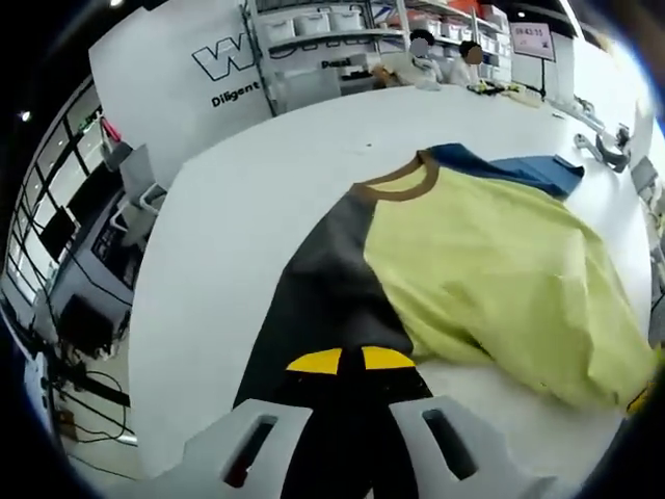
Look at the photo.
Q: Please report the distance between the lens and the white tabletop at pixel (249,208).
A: 30.8 cm
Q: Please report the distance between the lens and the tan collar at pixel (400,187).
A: 25.9 cm
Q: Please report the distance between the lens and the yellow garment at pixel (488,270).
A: 16.3 cm
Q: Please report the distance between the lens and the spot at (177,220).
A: 35.2 cm
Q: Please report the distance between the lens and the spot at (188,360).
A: 16.3 cm
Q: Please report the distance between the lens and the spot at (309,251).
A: 21.0 cm
